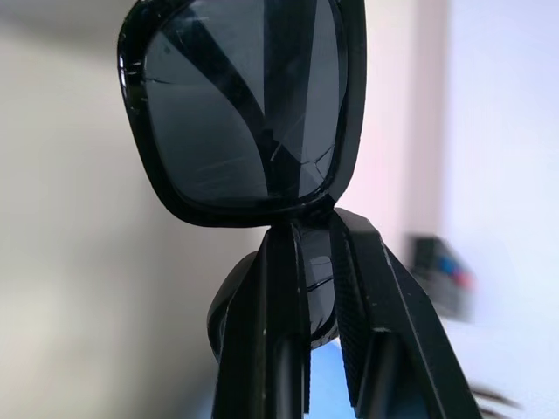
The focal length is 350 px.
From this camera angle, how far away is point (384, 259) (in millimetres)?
70

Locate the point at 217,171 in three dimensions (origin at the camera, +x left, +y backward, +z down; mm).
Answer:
(14, -88, -10)

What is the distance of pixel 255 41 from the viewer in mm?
77

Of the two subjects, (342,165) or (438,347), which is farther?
(342,165)

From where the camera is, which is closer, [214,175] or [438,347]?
[438,347]

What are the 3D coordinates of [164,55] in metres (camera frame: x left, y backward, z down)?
(0.023, -0.072, -0.032)

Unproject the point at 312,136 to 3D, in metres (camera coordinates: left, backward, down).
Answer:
(-0.010, -0.092, -0.019)

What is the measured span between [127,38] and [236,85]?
24 mm

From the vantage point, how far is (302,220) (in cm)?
10.0

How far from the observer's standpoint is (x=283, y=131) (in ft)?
0.291

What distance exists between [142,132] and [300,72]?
0.130ft

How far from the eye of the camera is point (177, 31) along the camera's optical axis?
0.231 ft

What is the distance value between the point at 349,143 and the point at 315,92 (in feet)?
0.059

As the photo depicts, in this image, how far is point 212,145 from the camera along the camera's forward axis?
8.5 centimetres

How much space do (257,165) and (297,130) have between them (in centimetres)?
1.4

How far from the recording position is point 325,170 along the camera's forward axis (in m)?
0.097

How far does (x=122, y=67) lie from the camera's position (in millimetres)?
71

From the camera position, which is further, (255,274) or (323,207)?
(323,207)

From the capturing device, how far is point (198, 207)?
0.297ft
